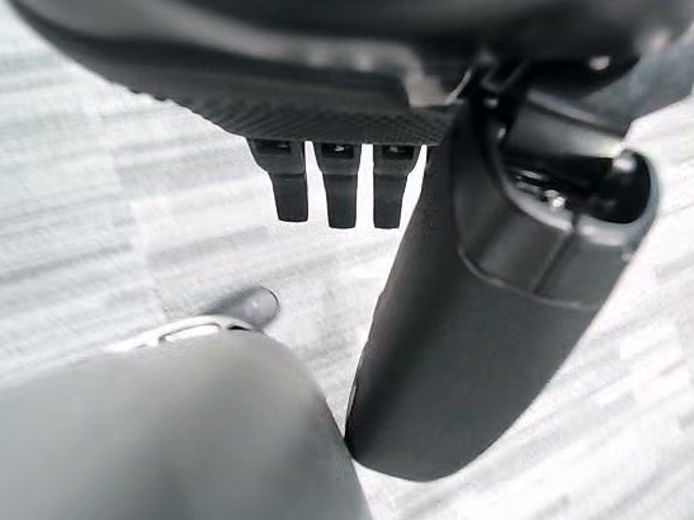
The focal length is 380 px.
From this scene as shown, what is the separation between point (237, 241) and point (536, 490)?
2.200 feet

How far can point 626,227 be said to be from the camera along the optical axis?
0.054 meters

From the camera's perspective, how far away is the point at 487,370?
0.223 feet

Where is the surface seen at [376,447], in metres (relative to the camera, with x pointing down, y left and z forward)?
(0.045, -0.007, 0.090)

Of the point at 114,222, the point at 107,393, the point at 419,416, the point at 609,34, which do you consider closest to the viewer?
the point at 609,34

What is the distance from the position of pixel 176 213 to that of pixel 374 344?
0.534 m

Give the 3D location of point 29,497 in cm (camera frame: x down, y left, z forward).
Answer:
(5.3, 7.1, 8.8)

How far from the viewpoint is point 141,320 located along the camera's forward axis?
538 mm

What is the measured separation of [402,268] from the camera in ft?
0.240

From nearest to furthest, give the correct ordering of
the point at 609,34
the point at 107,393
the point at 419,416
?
the point at 609,34 < the point at 419,416 < the point at 107,393

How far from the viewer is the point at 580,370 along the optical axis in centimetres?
69.2

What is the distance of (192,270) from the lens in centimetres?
55.2

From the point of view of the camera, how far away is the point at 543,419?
2.206 ft

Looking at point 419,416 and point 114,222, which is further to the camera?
point 114,222

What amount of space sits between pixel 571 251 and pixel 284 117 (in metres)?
0.053

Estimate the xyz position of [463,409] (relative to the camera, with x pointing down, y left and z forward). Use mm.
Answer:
(30, -24, 75)

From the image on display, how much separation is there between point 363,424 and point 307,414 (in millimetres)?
26

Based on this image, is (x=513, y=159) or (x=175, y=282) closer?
(x=513, y=159)

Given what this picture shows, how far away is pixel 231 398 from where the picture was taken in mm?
107

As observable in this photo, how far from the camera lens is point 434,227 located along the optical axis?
0.210 feet

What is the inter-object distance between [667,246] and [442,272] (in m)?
0.933

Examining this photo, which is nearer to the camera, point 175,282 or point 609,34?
point 609,34

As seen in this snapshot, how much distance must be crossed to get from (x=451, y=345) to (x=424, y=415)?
0.070 feet
